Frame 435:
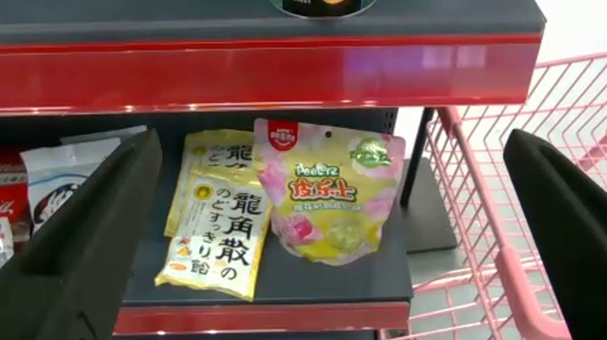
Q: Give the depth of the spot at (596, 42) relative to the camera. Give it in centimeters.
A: 158.7 centimetres
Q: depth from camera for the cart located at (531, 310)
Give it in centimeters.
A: 35.9 centimetres
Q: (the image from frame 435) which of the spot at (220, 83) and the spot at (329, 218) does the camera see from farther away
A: the spot at (329, 218)
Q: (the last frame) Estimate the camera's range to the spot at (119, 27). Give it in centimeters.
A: 25.7 centimetres
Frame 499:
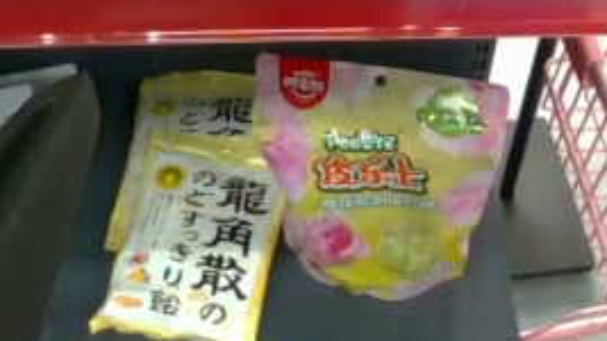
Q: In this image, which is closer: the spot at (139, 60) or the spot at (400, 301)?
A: the spot at (400, 301)
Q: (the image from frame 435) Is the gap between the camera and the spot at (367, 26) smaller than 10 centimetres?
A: no
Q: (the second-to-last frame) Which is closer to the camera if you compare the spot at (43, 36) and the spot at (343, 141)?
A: the spot at (43, 36)
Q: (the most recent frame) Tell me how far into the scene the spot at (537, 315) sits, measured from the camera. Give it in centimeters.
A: 108.6 centimetres
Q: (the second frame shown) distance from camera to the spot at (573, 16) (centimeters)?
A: 27.1 centimetres
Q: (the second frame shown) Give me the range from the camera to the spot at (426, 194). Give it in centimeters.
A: 54.1 centimetres
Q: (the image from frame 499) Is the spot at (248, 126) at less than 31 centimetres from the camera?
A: no
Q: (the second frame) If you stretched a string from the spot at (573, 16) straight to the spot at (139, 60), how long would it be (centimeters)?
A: 51.9 centimetres
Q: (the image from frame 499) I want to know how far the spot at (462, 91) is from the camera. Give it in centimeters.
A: 51.4 centimetres
